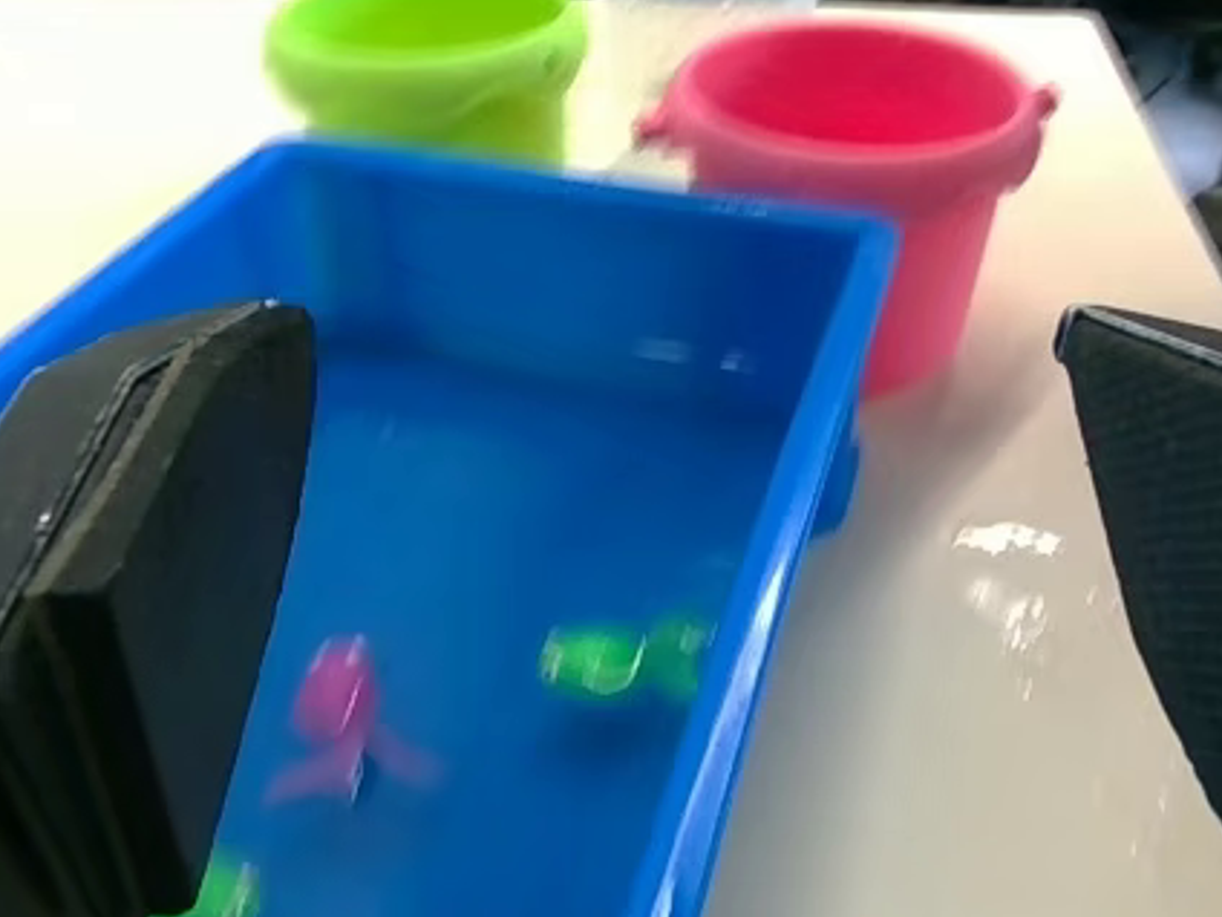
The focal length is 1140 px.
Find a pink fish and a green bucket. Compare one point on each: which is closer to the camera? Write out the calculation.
Pink fish: pixel (335, 702), depth ≈ 24.0 cm
Green bucket: pixel (485, 61), depth ≈ 36.2 cm
Compare the depths: 24.0 < 36.2
Closer: pink fish
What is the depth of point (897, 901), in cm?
22.0
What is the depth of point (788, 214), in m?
0.30
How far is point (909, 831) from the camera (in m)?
0.23
